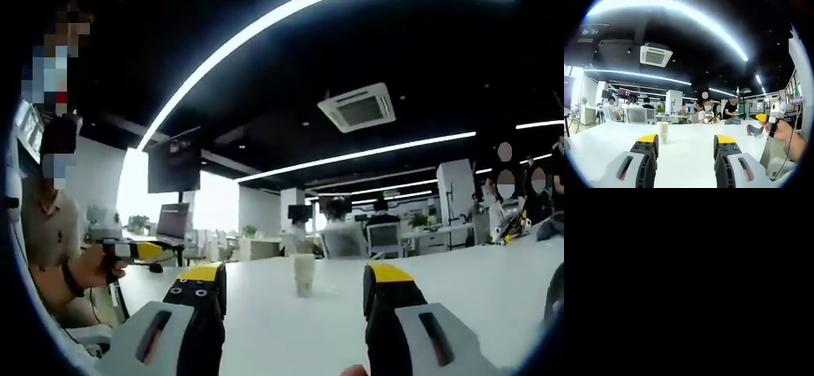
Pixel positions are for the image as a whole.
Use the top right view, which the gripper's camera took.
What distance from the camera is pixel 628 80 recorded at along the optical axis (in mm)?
4384

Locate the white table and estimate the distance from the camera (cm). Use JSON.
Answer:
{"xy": [693, 160], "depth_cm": 28.2}

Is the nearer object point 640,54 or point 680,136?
point 680,136

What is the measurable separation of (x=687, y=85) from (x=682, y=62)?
7.632 feet

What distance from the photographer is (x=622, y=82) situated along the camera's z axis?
452.0cm

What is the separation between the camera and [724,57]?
2.34 meters

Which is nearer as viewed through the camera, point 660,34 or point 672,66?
point 660,34

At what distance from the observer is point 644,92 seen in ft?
19.55

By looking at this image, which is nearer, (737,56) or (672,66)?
(737,56)

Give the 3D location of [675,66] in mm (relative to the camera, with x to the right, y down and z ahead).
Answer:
(-467, -1257, 3080)

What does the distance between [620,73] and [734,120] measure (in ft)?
17.42

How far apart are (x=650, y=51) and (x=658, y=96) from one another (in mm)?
5013

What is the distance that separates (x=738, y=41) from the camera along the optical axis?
5.023 feet

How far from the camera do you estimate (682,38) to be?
68.03 inches

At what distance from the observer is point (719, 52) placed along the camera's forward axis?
7.026 ft

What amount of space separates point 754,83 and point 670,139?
5385 millimetres

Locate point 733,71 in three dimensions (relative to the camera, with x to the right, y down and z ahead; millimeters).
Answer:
(1996, -1155, 3098)

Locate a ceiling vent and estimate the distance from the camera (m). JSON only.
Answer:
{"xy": [656, 55], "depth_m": 2.086}

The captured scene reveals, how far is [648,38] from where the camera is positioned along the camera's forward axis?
5.370 ft

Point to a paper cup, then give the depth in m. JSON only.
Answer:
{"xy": [662, 132], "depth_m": 0.457}
